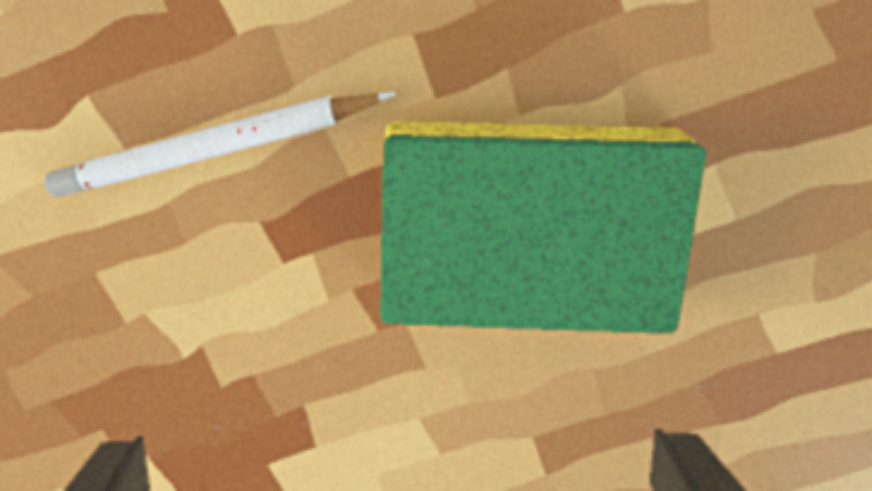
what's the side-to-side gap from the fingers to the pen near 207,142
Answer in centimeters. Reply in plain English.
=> Seen from the wrist camera, the pen near 207,142 is offset from the fingertips by 6.3 cm to the left.
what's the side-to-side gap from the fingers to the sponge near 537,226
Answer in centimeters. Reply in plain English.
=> Seen from the wrist camera, the sponge near 537,226 is offset from the fingertips by 4.6 cm to the right.
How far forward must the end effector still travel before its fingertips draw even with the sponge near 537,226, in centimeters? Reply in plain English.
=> The approach depth from the fingertips to the sponge near 537,226 is about 13.3 cm.
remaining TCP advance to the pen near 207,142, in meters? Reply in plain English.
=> Moving straight along its axis, the tool tip reaches the level of the pen near 207,142 after 0.154 m.
